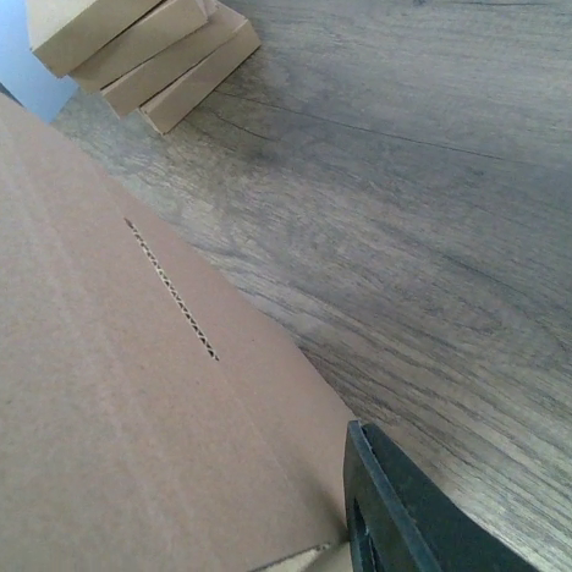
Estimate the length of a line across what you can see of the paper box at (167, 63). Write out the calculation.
Real size ≈ 14.6 cm
Opposite edges: (111, 105), (236, 13)
Apparent size = √((236 - 111)² + (105 - 13)²) = 155 px
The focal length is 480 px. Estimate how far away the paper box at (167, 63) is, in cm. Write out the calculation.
Depth = focal length × real size / apparent size = 480 × 14.6 / 155 = 45.2 cm
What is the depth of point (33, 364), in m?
0.06
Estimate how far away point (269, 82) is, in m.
0.45
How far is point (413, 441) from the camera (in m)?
0.26
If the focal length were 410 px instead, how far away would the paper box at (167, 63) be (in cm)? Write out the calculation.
Depth = focal length × real size / apparent size = 410 × 14.6 / 155 = 38.6 cm
